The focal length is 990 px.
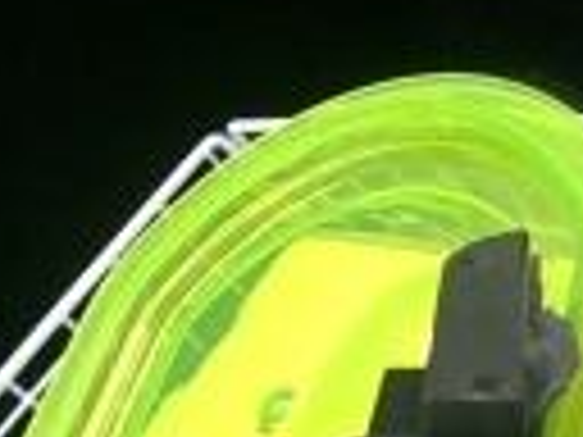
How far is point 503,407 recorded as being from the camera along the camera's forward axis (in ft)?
0.251

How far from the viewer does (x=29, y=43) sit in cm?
121.1

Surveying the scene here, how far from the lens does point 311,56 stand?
1412 mm

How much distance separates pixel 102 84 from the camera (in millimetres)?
1258

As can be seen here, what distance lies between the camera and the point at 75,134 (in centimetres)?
124.5

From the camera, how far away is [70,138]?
1244 millimetres

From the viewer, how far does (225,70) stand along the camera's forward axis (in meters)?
1.344
